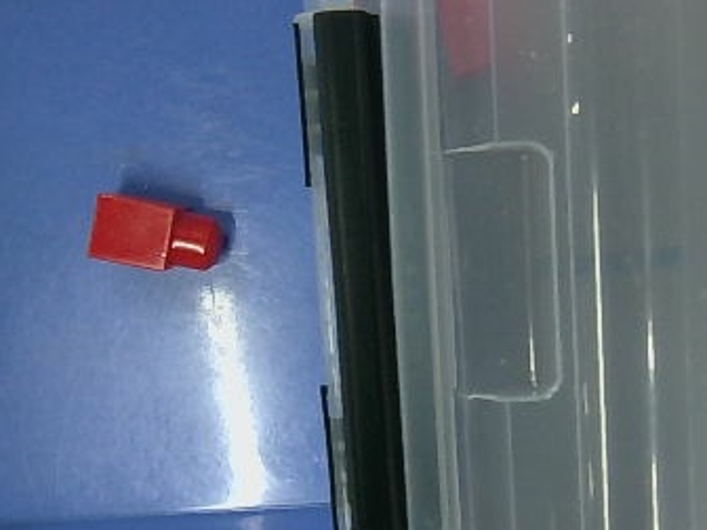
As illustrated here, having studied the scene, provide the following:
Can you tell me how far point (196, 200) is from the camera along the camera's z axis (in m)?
0.499

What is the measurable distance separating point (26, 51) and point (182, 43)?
0.077 metres

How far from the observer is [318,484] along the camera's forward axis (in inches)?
19.88

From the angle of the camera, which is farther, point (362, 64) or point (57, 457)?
point (57, 457)

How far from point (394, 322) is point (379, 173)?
1.96 inches

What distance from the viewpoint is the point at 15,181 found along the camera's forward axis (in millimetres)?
506

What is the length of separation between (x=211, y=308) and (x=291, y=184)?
75 millimetres

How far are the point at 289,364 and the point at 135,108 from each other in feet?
0.491

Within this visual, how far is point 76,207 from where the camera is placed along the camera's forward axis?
50.5cm

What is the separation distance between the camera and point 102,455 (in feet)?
1.683

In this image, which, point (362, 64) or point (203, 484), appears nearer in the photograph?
point (362, 64)

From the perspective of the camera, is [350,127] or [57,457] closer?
[350,127]

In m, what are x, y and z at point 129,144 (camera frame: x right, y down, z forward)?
(-0.111, -0.060, 0.500)

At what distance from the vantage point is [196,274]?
19.77 inches

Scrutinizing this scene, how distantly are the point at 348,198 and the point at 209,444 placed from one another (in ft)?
0.761

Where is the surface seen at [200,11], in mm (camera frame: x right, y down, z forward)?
(-75, -125, 491)

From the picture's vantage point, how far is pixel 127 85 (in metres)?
0.498

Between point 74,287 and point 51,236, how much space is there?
28 millimetres

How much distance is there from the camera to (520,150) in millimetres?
338

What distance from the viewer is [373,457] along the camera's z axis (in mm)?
324

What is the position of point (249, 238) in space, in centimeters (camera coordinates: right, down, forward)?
(-5.2, -1.3, 49.9)
